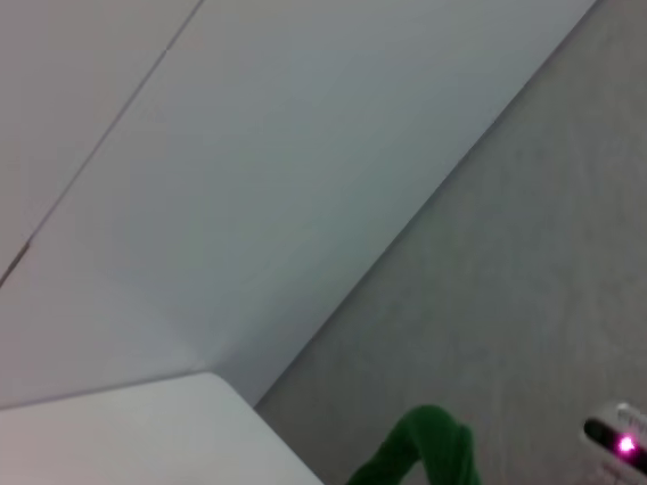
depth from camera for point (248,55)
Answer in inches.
19 inches
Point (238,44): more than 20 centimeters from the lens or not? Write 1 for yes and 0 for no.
1
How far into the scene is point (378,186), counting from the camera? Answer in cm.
87 centimeters
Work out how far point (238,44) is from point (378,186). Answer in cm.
43 centimeters
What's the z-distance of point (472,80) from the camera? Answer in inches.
34 inches
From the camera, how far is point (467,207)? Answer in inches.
43 inches
